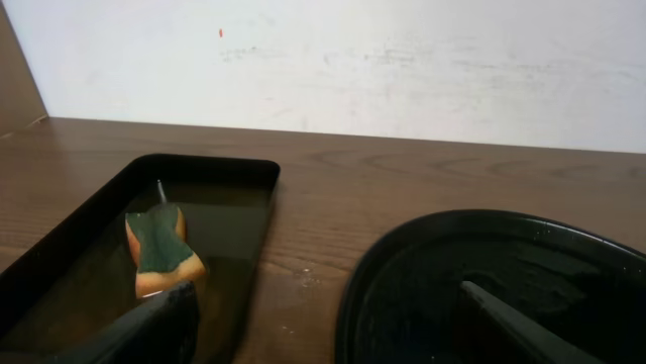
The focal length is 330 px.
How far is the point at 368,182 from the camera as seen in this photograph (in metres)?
0.47

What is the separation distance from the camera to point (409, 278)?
0.32 meters

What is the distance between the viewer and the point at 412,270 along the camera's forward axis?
12.75 inches

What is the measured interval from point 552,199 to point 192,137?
0.58 metres

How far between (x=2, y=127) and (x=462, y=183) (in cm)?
75.6

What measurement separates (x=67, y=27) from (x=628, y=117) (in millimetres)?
991

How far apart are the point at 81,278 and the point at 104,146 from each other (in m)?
0.31

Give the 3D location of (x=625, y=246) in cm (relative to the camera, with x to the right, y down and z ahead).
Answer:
(31.8, 6.7, 34.5)

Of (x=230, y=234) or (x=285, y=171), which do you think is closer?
(x=230, y=234)

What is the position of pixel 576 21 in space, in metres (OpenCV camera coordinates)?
(0.393, -0.252, 0.507)

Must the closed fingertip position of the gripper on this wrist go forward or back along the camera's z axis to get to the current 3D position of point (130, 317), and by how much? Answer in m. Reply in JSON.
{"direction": "back", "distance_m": 0.026}

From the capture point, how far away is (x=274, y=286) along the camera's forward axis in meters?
0.30

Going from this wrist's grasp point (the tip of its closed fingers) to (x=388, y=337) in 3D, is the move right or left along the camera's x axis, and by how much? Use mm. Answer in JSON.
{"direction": "right", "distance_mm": 51}

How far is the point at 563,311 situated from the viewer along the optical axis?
29.1cm

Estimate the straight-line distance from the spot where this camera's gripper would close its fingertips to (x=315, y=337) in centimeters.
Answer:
18.9

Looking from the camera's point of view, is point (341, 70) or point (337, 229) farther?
point (341, 70)

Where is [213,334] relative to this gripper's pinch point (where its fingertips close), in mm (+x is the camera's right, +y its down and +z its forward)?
(-87, 85, 160)

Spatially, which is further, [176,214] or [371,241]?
[371,241]

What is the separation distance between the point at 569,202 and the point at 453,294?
281 millimetres

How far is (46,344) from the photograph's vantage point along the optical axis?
241mm

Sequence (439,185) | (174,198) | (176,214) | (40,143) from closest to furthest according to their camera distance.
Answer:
(176,214), (174,198), (439,185), (40,143)

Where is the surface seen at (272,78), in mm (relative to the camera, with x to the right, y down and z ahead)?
(-92, -178, 558)

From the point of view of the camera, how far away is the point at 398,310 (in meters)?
0.28

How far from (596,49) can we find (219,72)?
624mm

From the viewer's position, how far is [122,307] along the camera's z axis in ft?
0.89

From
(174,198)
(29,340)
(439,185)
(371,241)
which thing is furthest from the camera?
(439,185)

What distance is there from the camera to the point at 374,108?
1.907 ft
